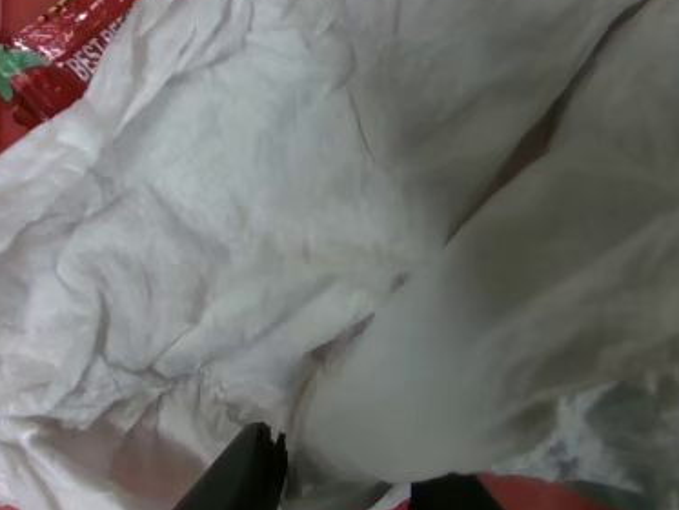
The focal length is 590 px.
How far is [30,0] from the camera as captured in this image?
0.285 feet

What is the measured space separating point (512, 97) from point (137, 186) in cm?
5.4

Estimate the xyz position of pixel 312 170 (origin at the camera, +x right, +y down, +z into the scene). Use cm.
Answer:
(-0.4, -1.2, 8.4)

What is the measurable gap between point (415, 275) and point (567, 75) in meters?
0.035

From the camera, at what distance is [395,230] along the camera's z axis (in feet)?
0.284

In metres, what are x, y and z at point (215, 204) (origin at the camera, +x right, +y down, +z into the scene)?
(-0.018, -0.007, 0.086)

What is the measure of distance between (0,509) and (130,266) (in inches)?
2.33

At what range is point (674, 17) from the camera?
0.076 metres

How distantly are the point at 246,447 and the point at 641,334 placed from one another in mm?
57

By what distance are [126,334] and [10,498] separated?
3.1 cm

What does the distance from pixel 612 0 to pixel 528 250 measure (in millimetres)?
35

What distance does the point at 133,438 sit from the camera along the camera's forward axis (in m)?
0.094

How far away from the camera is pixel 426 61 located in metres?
0.079

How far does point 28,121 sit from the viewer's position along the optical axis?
0.090 metres

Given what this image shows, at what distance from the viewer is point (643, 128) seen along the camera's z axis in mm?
80

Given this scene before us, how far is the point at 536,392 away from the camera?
0.272 feet

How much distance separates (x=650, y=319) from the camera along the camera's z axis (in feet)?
0.268

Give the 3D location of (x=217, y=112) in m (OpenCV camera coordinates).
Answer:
(-0.017, -0.020, 0.082)
